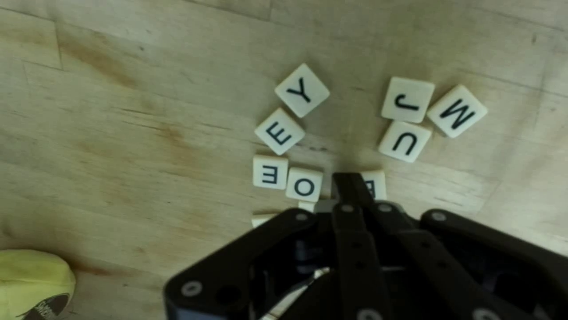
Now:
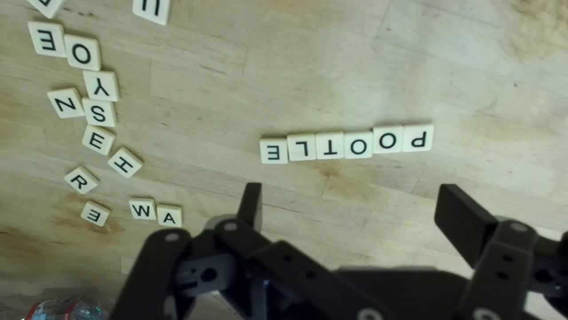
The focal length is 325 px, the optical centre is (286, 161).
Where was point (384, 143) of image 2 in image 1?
out of view
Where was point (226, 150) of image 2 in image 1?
hidden
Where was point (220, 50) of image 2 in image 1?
[464, 184]
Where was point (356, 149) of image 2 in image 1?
out of view
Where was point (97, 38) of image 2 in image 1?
[323, 170]
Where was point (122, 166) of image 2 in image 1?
hidden
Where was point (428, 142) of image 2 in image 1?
out of view
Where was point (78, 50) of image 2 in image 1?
[301, 183]
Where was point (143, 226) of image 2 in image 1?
out of view
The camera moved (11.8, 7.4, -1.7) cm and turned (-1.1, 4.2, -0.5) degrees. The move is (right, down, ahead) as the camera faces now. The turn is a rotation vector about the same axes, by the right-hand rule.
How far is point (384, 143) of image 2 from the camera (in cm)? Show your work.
Same point in image 1: out of view, so can't triangulate
Depth by eye ≈ 21.4 cm
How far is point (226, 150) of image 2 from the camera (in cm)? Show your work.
Same point in image 1: hidden, so can't triangulate
Depth by eye ≈ 22.7 cm
